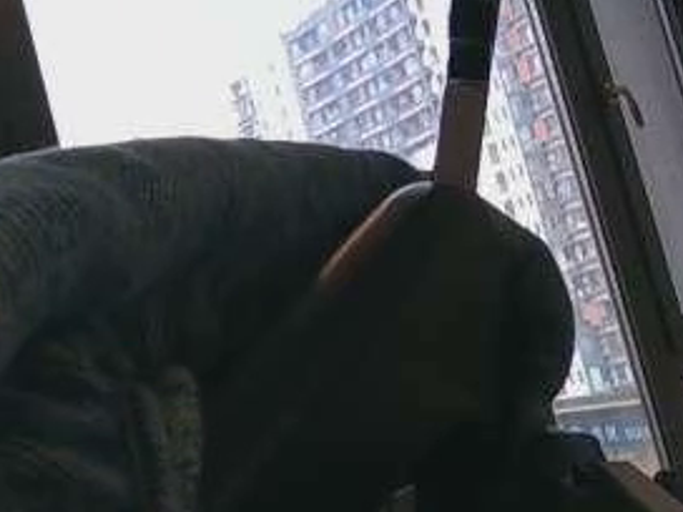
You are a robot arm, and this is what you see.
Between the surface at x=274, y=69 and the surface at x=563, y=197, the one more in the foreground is the surface at x=274, y=69.
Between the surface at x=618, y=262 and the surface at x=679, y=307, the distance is 20 cm.
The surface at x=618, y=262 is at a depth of 209 cm.
